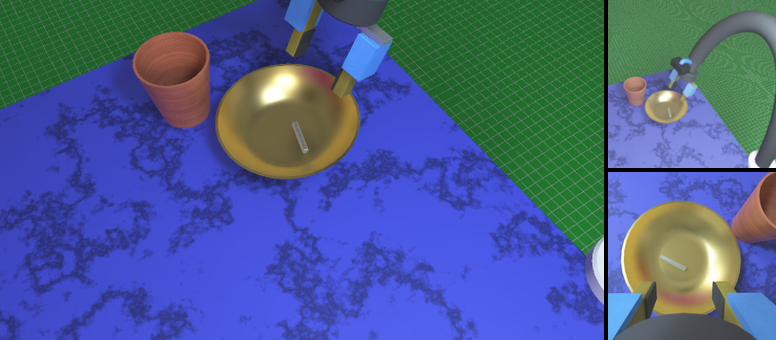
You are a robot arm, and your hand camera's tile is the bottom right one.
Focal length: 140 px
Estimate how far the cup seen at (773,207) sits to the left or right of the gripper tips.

Right: 5.5 inches.

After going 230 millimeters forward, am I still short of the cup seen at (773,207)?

No.

